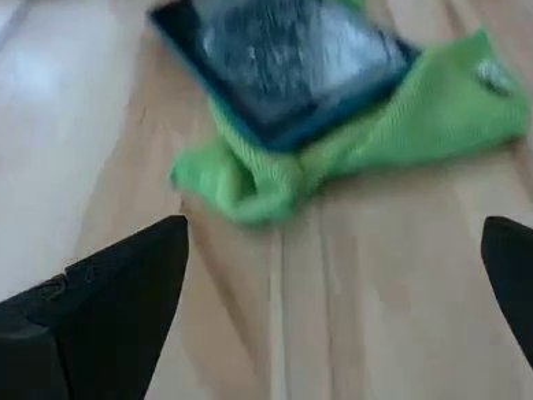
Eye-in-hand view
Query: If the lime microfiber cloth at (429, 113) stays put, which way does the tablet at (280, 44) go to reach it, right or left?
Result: Right
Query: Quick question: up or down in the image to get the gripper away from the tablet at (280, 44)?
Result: Down
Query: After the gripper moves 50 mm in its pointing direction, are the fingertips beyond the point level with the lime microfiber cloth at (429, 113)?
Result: No
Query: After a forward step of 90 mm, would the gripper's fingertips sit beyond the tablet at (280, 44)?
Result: No
